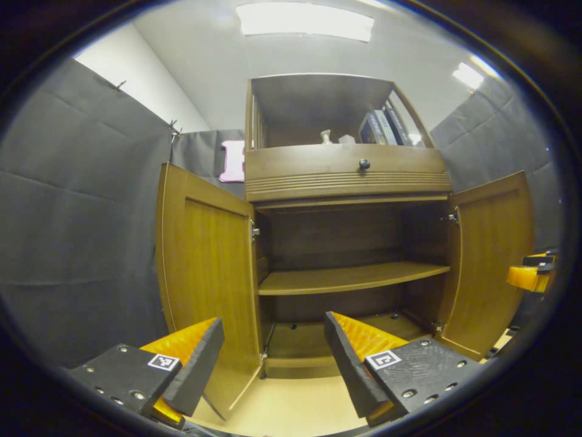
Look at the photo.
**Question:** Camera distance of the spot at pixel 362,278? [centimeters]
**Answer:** That's 47.3 centimeters.

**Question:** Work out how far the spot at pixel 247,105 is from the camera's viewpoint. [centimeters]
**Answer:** Roughly 57.3 centimeters.

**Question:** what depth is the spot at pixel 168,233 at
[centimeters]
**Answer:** It's 16.6 centimeters away.

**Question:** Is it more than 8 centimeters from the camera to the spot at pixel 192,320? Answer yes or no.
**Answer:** yes

